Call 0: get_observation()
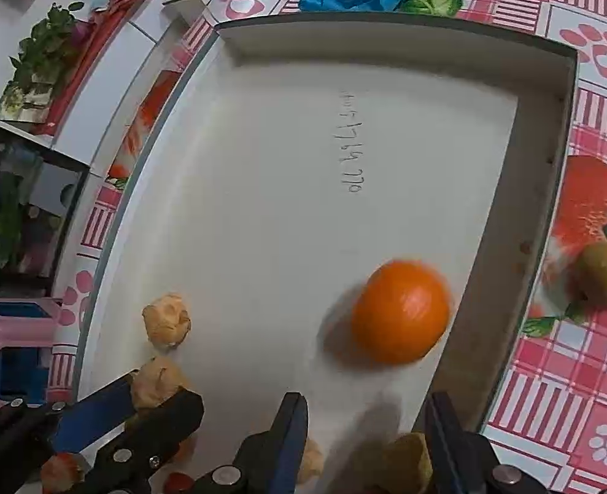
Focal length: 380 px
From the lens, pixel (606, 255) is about 11cm away.
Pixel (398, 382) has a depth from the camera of 15cm.
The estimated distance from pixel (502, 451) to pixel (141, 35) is 164cm.
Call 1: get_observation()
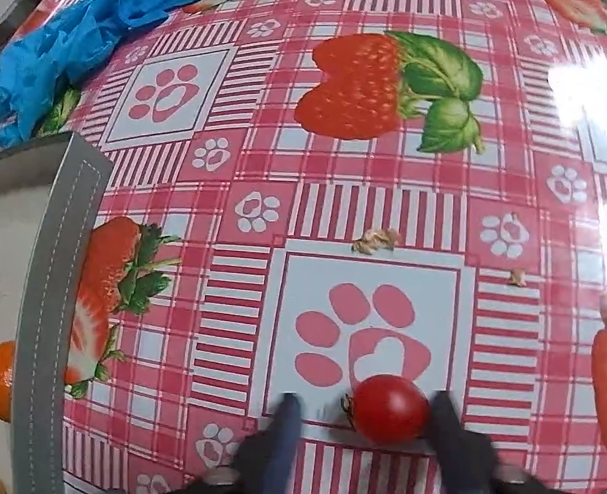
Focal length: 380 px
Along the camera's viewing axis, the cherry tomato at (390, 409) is 10cm out.
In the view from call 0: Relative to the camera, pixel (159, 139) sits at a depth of 22cm.
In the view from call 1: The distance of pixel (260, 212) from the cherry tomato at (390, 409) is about 9cm.
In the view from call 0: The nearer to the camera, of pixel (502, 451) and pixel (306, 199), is pixel (502, 451).
